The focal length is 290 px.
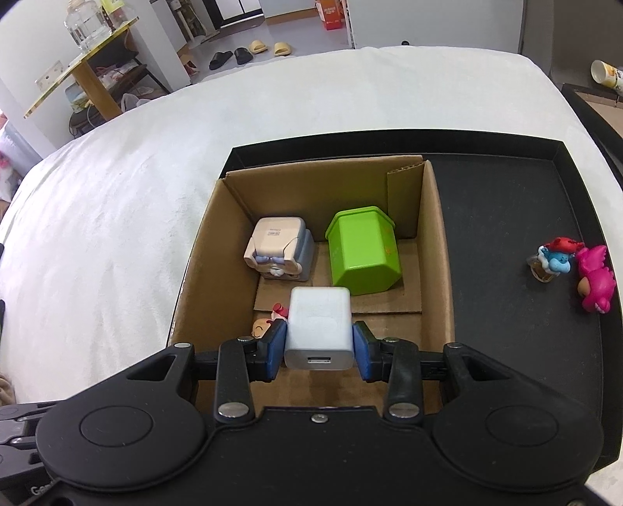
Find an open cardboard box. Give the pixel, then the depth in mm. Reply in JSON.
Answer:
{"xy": [323, 187], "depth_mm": 201}

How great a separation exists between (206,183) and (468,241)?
12.44 inches

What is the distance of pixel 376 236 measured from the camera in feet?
0.650

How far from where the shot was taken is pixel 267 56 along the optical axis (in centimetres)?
147.8

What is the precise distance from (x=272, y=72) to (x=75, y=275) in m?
0.509

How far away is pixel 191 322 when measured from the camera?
164 mm

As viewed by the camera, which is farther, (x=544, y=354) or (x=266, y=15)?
(x=266, y=15)

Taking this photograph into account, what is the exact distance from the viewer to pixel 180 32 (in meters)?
1.926

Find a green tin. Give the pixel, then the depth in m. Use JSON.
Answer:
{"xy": [362, 253], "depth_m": 0.195}

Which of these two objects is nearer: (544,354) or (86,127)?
(544,354)

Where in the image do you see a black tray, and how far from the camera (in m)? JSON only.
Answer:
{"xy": [506, 195], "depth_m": 0.251}

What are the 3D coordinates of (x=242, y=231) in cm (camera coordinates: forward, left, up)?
(22.8, 6.2, 2.2)

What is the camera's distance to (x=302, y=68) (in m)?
0.460

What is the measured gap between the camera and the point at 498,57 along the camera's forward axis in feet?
1.248

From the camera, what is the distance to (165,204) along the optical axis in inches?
13.98

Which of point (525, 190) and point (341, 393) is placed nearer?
point (341, 393)

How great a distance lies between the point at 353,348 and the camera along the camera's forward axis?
0.398 feet

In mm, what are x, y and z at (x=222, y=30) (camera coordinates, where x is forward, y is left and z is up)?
(2125, 966, 2283)

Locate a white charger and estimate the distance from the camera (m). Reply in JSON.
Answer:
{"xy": [319, 331], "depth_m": 0.127}

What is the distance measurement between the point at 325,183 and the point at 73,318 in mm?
404

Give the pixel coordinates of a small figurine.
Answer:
(263, 329)

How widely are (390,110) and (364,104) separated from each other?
0.041m
